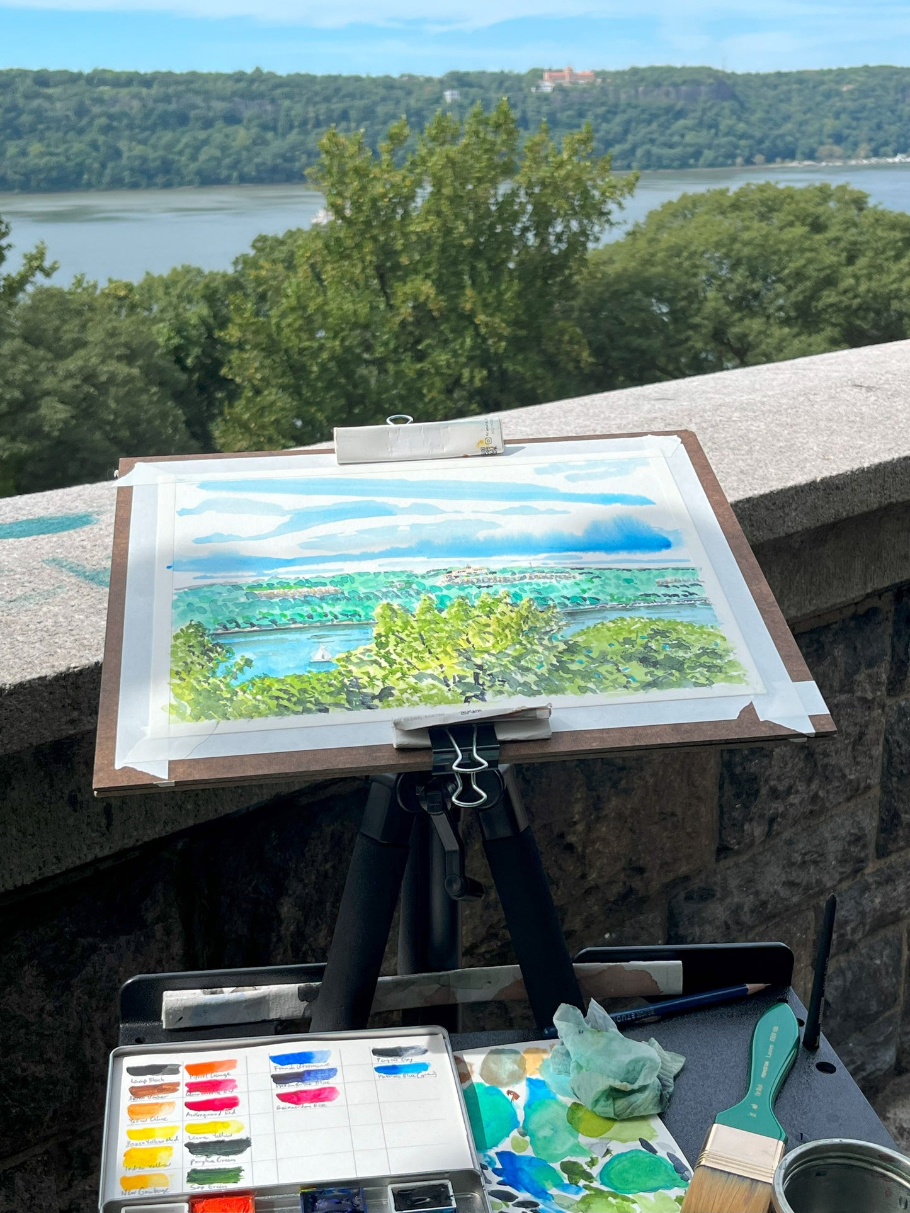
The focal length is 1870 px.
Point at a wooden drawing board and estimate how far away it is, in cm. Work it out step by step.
Pixel: (574, 722)
Endpoints: (107, 631), (774, 600)
Size in the image = √((774 − 107)² + (631 − 600)²) = 668 px
True size ≈ 39.3 cm
Distance from the camera = focal length × true size / size in the image = 1870 × 39.3 / 668 = 110.0 cm
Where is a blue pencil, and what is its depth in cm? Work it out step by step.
Pixel: (677, 1006)
Endpoints: (544, 1035), (767, 986)
Size in the image = √((767 − 544)² + (1035 − 986)²) = 228 px
True size ≈ 13.8 cm
Distance from the camera = focal length × true size / size in the image = 1870 × 13.8 / 228 = 113.2 cm
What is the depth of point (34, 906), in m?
1.250
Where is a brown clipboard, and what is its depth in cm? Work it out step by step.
Pixel: (421, 757)
Endpoints: (99, 709), (797, 648)
Size in the image = √((797 − 99)² + (709 − 648)²) = 701 px
True size ≈ 39.2 cm
Distance from the camera = focal length × true size / size in the image = 1870 × 39.2 / 701 = 104.6 cm
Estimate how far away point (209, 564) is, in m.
1.142
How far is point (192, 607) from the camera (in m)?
1.106
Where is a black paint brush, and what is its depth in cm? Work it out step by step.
Pixel: (819, 978)
Endpoints: (810, 1048), (832, 893)
Size in the image = √((832 − 810)² + (1048 − 893)²) = 157 px
True size ≈ 9.2 cm
Distance from the camera = focal length × true size / size in the image = 1870 × 9.2 / 157 = 109.6 cm
